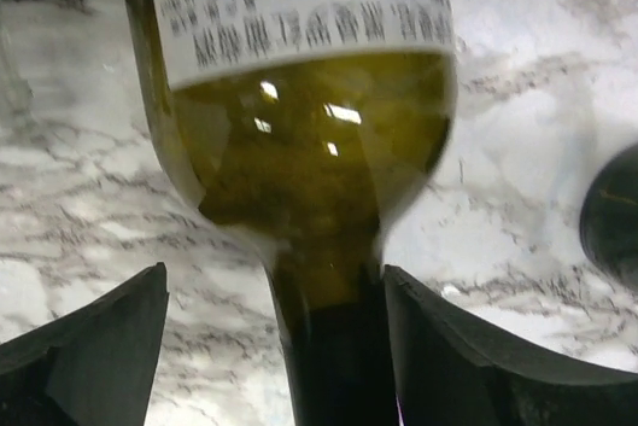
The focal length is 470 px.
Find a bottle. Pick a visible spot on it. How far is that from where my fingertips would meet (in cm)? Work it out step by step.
Where the fingertips would meet: at (273, 279), depth: about 14.9 cm
Bottle: at (627, 216), depth: about 19.7 cm
Ahead = object depth - fingertip depth = 19.7 - 14.9 = 4.8 cm
Right of the fingertips: about 14.7 cm
Down from the fingertips: about -2.0 cm
Total distance = sqrt(ahead^2 + right^2 + down^2) = sqrt(4.8^2 + 14.7^2 + (-2.0)^2) = 15.6 cm
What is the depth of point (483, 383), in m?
0.071
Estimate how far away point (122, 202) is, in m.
0.189
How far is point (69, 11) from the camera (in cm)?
16.7
